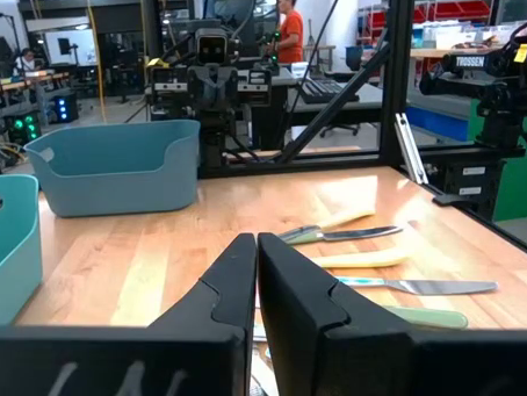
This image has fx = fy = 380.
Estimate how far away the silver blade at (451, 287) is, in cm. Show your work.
Physical size ≈ 10.5 cm
Edge pixels: (391, 287), (496, 287)
Size in the image = 496 - 391 = 105 px
Distance from the camera = focal length × physical size / size in the image = 380 × 10.5 / 105 = 38.0 cm
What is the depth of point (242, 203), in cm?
64.6
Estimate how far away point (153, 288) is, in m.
0.428
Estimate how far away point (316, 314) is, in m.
0.063
